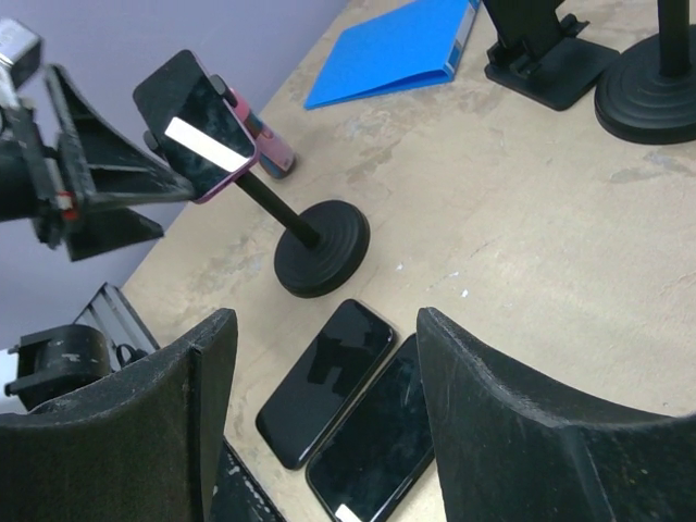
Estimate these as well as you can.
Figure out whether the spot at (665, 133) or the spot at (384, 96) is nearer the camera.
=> the spot at (665, 133)
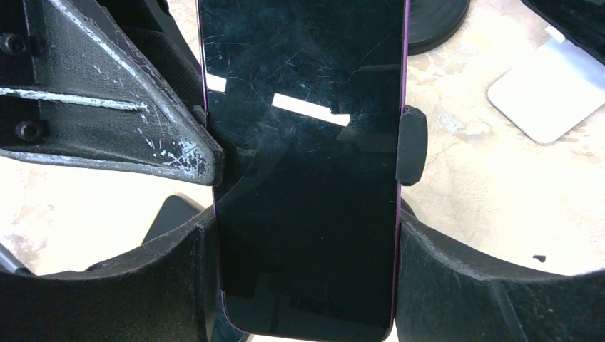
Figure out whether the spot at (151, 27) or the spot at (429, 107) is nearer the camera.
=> the spot at (151, 27)
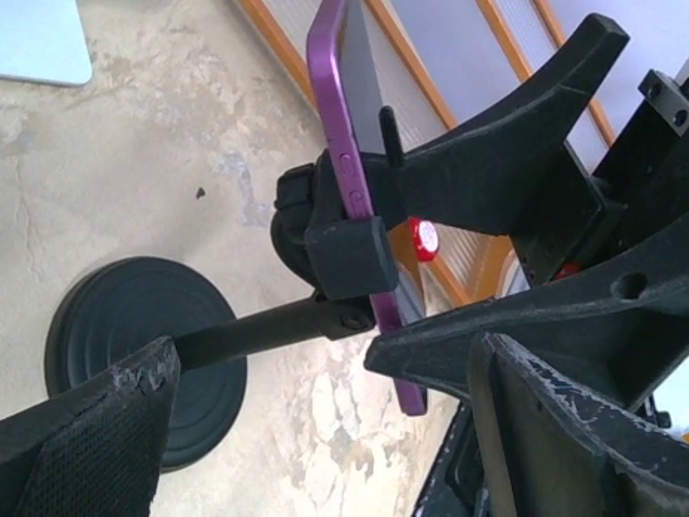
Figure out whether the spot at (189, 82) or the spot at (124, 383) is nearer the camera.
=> the spot at (124, 383)
